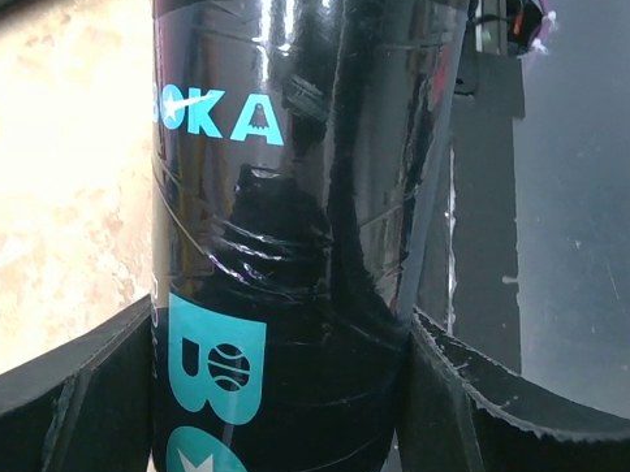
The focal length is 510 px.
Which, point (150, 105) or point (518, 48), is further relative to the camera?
point (518, 48)

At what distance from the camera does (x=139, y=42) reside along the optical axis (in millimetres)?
424

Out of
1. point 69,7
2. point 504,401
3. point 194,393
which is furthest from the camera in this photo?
point 69,7

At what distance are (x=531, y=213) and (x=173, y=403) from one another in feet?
1.137

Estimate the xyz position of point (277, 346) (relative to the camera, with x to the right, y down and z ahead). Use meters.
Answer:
(-0.007, 0.020, 0.091)

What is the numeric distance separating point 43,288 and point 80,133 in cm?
12.4

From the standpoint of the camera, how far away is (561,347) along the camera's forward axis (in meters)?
0.348

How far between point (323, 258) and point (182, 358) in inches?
1.41

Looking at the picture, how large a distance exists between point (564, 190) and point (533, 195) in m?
0.027

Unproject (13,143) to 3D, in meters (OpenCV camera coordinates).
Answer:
(-0.228, -0.070, 0.376)

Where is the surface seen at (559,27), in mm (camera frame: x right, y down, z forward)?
(226, -193, 466)

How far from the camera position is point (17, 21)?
0.419 m

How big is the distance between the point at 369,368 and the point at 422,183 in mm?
37

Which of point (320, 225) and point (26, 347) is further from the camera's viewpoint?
point (26, 347)

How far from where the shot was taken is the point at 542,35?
46.0cm

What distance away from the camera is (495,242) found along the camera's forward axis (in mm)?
375

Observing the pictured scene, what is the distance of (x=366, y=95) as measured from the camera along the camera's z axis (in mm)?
81

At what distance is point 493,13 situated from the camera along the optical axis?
1.513ft

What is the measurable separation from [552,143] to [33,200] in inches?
15.93

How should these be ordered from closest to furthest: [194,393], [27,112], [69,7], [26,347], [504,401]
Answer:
[504,401] < [194,393] < [26,347] < [27,112] < [69,7]

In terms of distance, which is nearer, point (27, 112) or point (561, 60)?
point (27, 112)

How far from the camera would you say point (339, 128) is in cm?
8.2

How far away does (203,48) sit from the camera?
8.2cm
